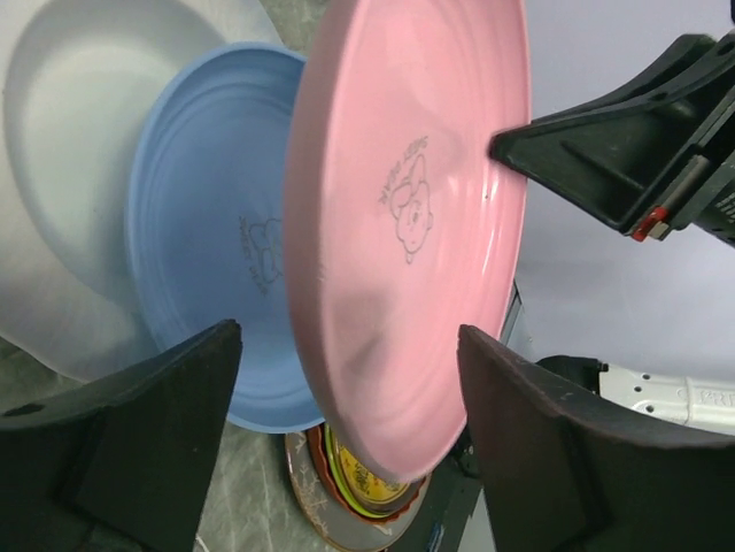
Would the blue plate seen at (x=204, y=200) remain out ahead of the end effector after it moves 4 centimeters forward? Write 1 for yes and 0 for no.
1
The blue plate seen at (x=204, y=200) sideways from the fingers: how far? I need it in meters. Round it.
Maybe 0.07 meters left.
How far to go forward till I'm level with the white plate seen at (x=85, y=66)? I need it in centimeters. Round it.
Estimated 10 centimeters.
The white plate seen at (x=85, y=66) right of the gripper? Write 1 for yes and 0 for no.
0
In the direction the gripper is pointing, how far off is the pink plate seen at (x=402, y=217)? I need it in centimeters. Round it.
Close to 4 centimeters.
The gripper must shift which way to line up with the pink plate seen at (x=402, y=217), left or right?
The pink plate seen at (x=402, y=217)? right.
